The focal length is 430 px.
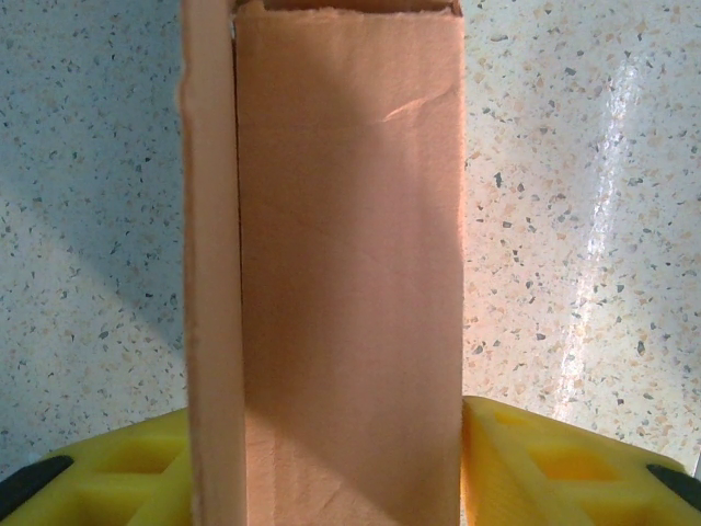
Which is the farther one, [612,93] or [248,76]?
[612,93]

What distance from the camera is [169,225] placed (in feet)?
0.610

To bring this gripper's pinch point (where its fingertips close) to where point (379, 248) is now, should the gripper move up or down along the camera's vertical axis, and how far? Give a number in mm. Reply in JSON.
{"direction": "up", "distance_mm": 37}

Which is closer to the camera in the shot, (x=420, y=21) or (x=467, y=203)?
(x=420, y=21)

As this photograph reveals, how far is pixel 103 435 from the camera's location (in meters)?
0.071

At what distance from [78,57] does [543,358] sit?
0.237 metres

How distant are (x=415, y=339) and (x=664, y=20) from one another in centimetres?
16.8

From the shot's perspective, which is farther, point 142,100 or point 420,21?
point 142,100

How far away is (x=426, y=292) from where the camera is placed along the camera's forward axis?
74 mm

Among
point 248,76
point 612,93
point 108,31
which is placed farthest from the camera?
point 108,31

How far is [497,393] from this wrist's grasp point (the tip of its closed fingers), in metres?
0.101

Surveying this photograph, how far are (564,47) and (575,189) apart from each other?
54 mm

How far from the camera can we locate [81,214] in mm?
191

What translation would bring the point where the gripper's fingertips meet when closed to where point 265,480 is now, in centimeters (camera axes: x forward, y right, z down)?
(-1.8, -1.6, 0.4)

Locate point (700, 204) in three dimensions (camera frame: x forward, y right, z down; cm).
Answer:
(15.9, 13.2, -2.2)

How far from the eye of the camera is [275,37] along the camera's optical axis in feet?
0.226

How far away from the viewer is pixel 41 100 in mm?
190

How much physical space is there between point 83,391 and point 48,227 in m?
0.078

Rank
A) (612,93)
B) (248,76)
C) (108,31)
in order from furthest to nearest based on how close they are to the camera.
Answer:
(108,31)
(612,93)
(248,76)

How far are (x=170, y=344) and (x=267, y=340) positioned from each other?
13.6 centimetres

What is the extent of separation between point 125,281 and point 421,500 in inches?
6.48

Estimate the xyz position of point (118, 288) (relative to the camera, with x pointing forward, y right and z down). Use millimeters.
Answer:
(191, -104, 12)

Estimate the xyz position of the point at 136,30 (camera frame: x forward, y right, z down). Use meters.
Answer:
(0.182, -0.092, -0.100)

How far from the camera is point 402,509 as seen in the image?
77 mm

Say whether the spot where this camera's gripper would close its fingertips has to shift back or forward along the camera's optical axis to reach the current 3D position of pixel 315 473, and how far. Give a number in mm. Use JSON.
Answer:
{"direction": "back", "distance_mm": 18}

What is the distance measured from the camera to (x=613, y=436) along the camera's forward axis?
168mm

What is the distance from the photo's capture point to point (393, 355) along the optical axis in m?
0.074
